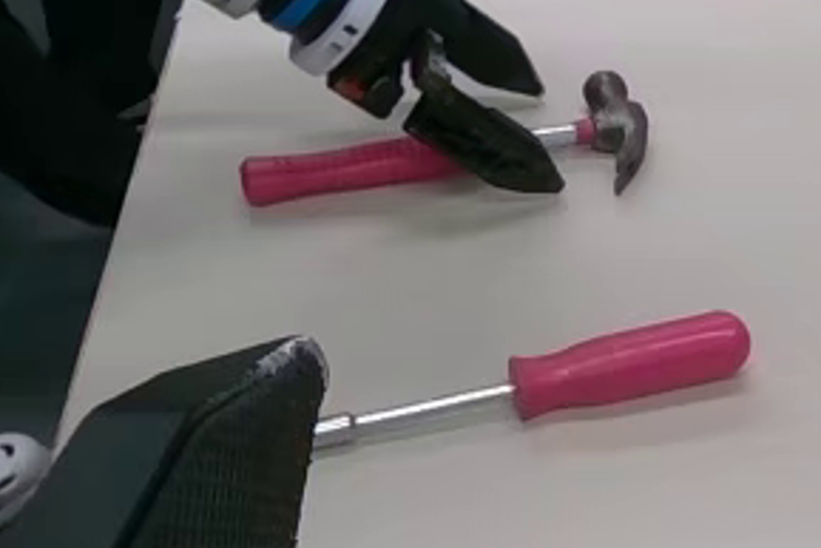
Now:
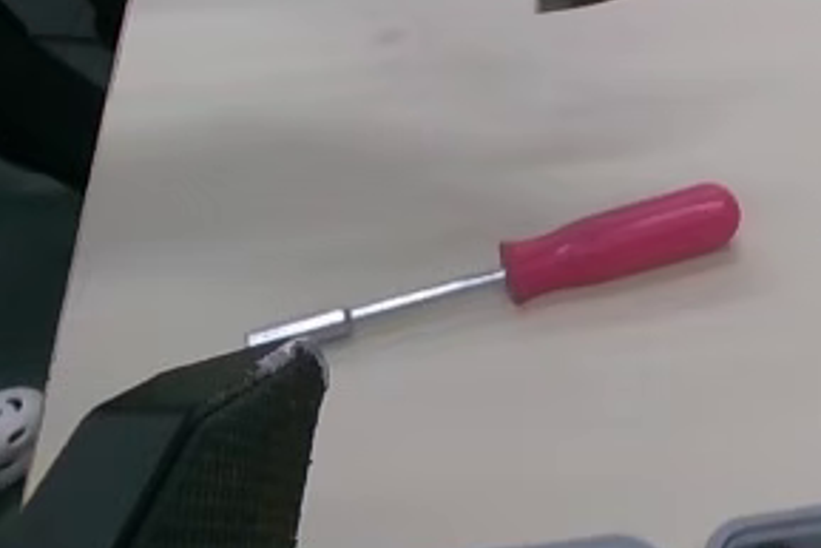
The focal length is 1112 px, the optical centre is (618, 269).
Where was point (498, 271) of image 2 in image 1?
[505, 386]
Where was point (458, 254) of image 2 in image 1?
[468, 367]
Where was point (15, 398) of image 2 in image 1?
[8, 444]
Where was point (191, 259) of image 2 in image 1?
[201, 351]
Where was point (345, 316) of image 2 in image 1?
[350, 423]
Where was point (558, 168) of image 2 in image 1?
[572, 282]
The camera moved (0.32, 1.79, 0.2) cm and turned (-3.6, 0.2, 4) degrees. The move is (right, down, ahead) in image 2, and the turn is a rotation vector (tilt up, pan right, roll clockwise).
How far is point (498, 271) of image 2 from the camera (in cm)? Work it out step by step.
Same point in image 1: (505, 386)
Lens distortion: small
Corrected for the turn = (505, 386) rotated by (3.6, -0.2, -4) degrees = (508, 323)
Disparity in y = 323 − 271 = 52 px
Pixels from centre = 323 − 269 = 54 px
Depth = (focal length × move down − pixels from centre × move ahead) / disparity = (1112 × 1.79 − 54 × 0.2) / 52 = (1990.48 − 10.8) / 52 = 1979.68 / 52 = 38.1 cm
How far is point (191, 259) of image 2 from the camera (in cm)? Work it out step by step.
Same point in image 1: (201, 351)
Lens distortion: small
Corrected for the turn = (201, 351) rotated by (3.6, -0.2, -4) degrees = (202, 310)
Disparity in y = 310 − 259 = 51 px
Pixels from centre = 310 − 269 = 41 px
Depth = (focal length × move down − pixels from centre × move ahead) / disparity = (1112 × 1.79 − 41 × 0.2) / 51 = (1990.48 − 8.2) / 51 = 1982.28 / 51 = 38.9 cm
